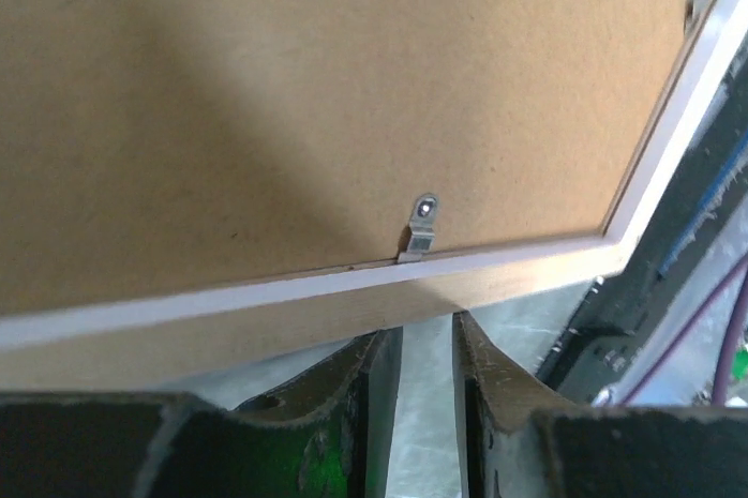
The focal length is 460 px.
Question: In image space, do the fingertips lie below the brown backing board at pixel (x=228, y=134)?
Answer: Yes.

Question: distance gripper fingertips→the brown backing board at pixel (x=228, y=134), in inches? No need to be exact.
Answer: About 3 in.

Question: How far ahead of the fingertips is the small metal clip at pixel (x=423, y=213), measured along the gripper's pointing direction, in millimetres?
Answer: About 10 mm.

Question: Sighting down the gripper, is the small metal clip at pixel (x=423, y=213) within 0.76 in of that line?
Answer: No.

